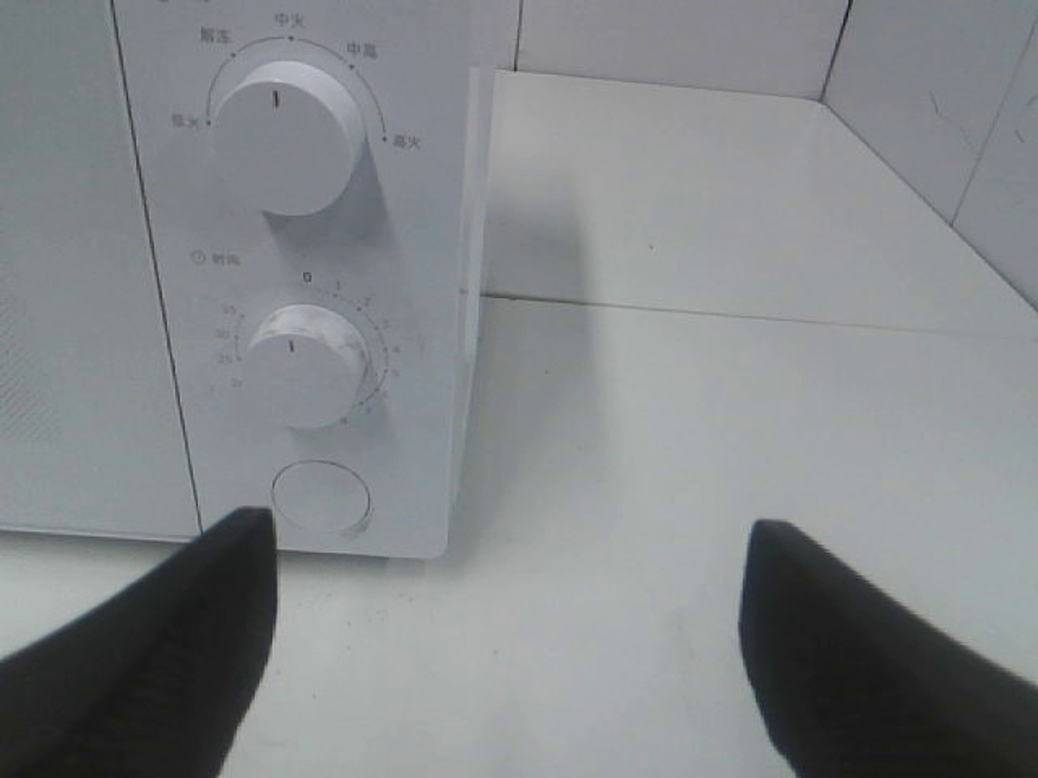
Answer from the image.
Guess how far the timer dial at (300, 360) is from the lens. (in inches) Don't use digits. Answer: ten inches
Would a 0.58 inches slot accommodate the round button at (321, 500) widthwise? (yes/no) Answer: no
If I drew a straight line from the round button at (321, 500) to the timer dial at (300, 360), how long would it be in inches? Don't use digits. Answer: three inches
